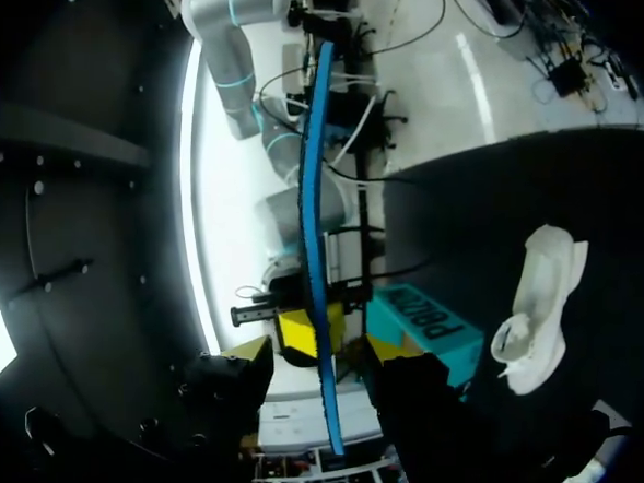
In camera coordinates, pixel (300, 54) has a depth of 2.729 m.
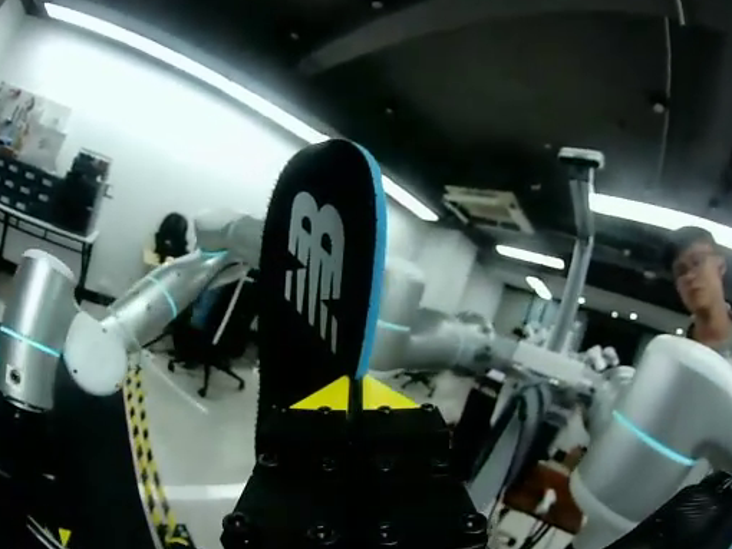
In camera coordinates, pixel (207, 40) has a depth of 1.904 m.
